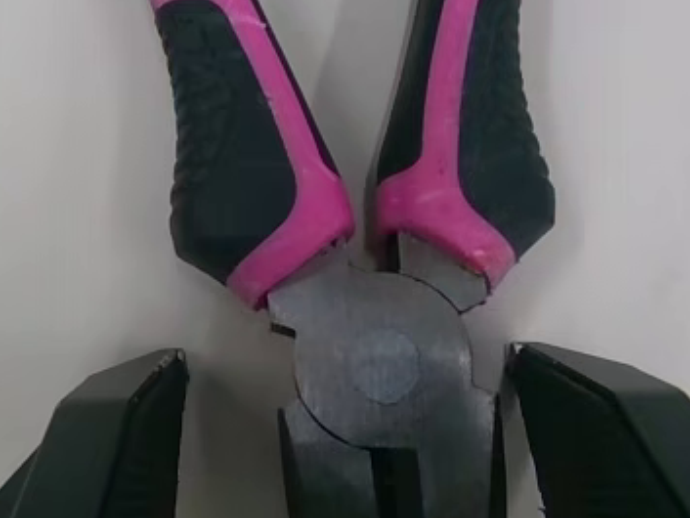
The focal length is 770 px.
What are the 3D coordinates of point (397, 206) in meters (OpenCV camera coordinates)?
(0.006, -0.006, 0.094)

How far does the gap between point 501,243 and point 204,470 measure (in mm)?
47

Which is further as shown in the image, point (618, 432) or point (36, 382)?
point (36, 382)

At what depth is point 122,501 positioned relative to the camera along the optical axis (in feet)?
0.223

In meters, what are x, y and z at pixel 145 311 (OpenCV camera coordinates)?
(-0.027, 0.007, 0.103)

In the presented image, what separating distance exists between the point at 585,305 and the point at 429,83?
0.125 ft

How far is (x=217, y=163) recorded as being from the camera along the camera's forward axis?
9.1cm

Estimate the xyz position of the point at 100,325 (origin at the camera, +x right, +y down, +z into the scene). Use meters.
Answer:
(-0.033, 0.009, 0.102)

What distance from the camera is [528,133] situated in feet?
0.326

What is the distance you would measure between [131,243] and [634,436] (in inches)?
2.68

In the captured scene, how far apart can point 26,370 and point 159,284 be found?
0.070 ft

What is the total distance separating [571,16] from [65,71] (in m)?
0.077

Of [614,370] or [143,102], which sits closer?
[614,370]

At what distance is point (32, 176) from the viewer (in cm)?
10.7

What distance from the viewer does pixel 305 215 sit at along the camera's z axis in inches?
3.55

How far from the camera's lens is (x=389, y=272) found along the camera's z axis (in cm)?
9.2

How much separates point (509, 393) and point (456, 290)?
0.77 inches

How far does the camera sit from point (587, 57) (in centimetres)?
12.0

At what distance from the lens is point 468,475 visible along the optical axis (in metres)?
0.087

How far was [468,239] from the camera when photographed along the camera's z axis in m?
0.093

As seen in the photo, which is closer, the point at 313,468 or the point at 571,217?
the point at 313,468
